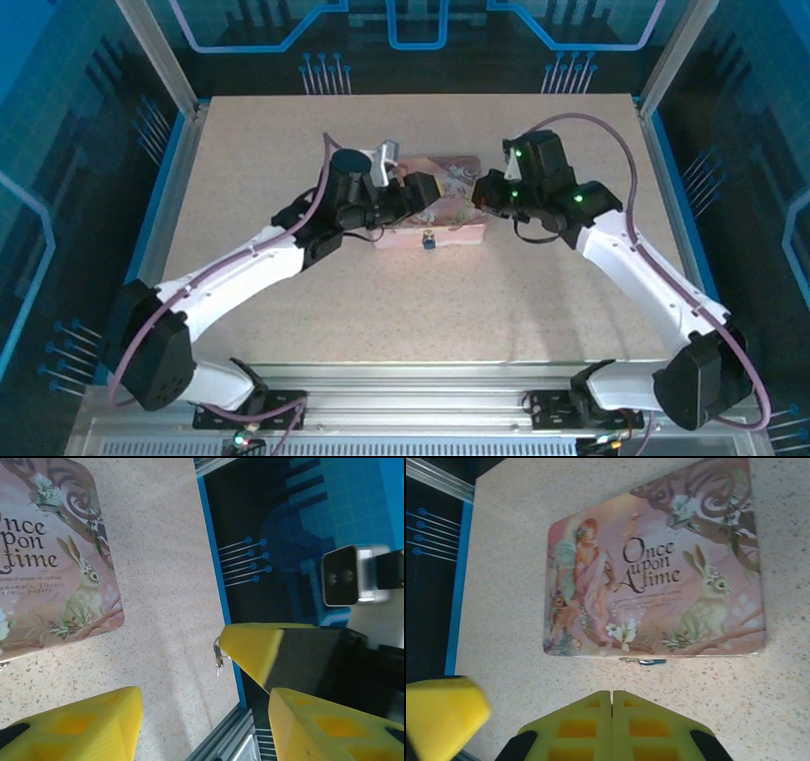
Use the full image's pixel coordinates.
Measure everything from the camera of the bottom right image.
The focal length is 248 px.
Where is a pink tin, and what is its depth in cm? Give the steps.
Position in the image: (652, 571)
Edge pixels: (652, 481), (654, 655)
Apparent size = √((654 - 652)² + (655 - 481)²) = 174 px
Physical size ≈ 17.6 cm
Distance = focal length · physical size / apparent size = 248 · 17.6 / 174 = 25.1 cm
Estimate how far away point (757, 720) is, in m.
0.25
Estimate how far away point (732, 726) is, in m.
0.26
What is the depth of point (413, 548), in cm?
64.2
